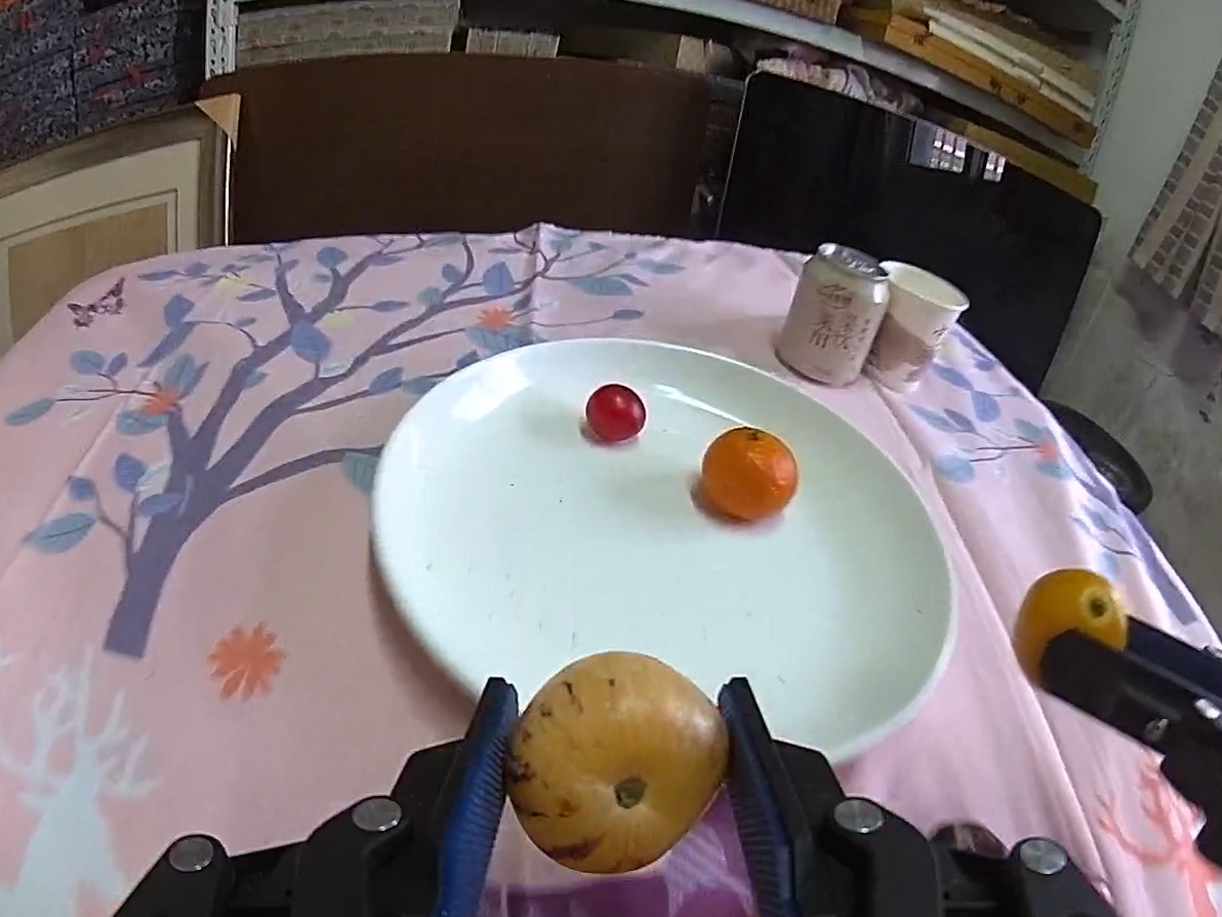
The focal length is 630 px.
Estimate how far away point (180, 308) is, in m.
0.366
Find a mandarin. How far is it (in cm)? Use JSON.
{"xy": [748, 474], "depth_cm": 28.0}
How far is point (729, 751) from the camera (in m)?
0.105
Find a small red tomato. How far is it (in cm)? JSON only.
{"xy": [615, 412], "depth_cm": 31.4}
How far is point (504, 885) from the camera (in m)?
0.176
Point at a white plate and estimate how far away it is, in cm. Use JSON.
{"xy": [523, 563], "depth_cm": 25.9}
